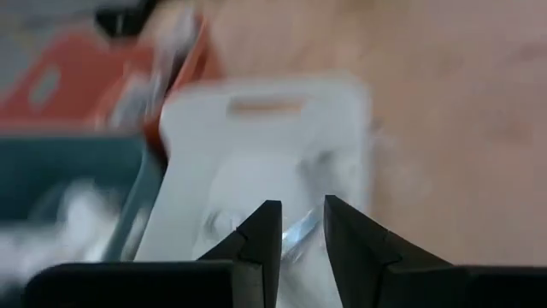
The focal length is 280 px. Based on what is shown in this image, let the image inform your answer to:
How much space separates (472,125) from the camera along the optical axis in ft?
0.70

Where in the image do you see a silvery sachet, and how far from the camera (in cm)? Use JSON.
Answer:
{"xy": [299, 231], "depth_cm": 20.5}

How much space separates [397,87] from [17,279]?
0.32 m

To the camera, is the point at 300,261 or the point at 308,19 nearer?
the point at 300,261

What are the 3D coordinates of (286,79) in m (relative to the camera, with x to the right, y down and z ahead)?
(0.011, -0.082, 0.291)

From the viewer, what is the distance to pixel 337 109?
179 millimetres

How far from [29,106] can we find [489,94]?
430mm

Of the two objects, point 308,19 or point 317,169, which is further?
point 308,19

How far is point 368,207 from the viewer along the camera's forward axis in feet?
0.66

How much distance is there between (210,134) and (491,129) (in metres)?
0.21

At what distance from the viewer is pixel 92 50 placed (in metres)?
0.32

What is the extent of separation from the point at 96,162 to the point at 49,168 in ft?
0.21

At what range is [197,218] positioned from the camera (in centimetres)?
22.1

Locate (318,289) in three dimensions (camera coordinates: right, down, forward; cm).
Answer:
(2.9, 9.0, 18.7)

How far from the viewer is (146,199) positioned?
0.584ft

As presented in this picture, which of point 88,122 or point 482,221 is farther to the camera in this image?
point 88,122

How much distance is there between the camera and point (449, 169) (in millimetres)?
200

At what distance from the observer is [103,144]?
21.5 centimetres
